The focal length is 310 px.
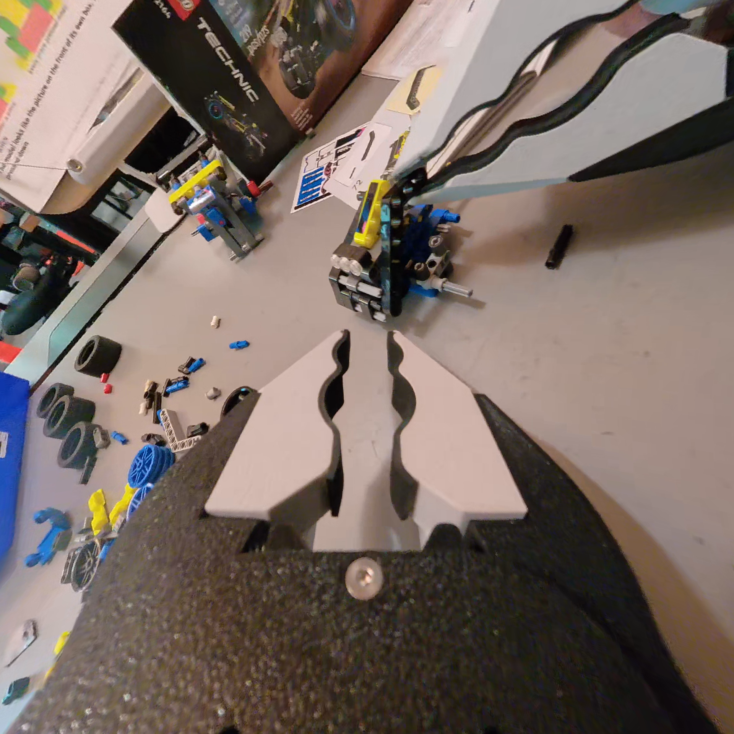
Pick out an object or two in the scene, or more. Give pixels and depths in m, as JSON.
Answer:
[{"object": "short black tube", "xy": [559, 246], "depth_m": 0.148}, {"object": "grey table", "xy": [595, 397], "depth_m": 0.123}, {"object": "printed sticker sheet", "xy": [317, 182], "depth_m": 0.283}, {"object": "dark product box", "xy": [246, 67], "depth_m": 0.268}]

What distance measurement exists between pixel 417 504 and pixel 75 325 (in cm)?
58.6

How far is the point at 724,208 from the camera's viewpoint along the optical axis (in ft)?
0.41

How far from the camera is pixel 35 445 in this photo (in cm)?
36.0

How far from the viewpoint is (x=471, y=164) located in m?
0.12

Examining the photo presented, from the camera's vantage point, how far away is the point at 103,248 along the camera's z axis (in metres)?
0.69

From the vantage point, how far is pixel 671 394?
112 mm

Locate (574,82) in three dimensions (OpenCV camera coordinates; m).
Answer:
(0.126, -0.173, 0.186)

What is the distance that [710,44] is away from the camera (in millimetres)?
85

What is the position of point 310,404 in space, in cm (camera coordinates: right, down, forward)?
(-1.7, 1.1, 9.1)

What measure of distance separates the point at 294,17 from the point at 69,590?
1.650 feet

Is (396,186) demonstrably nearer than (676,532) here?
No

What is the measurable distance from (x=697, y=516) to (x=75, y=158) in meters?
0.50

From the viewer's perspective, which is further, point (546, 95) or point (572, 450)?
point (546, 95)

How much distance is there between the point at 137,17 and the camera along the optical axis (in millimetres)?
221

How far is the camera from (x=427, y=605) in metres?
0.05

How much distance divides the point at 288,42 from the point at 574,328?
0.35 metres

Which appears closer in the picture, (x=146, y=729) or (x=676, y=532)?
(x=146, y=729)
